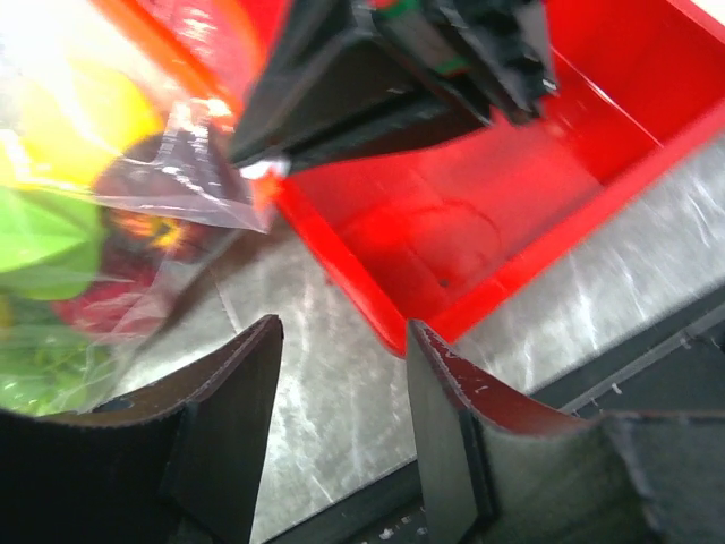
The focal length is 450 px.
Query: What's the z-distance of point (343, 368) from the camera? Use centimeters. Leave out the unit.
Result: 26.6
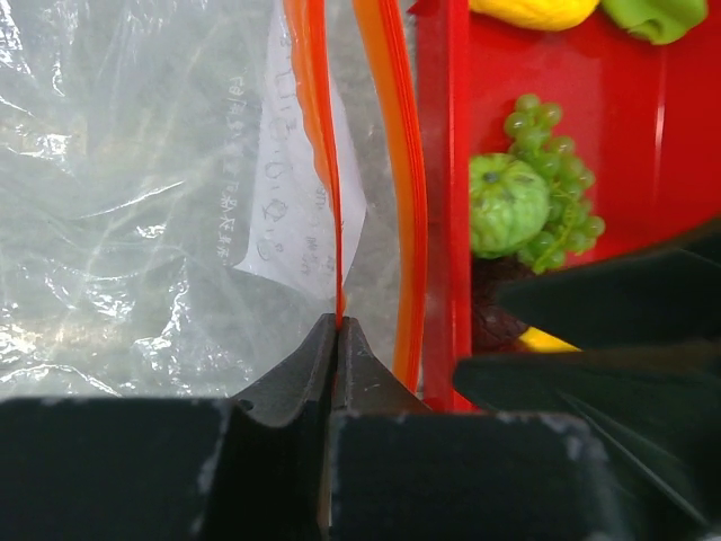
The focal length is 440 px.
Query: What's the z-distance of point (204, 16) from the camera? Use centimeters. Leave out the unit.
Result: 27.2
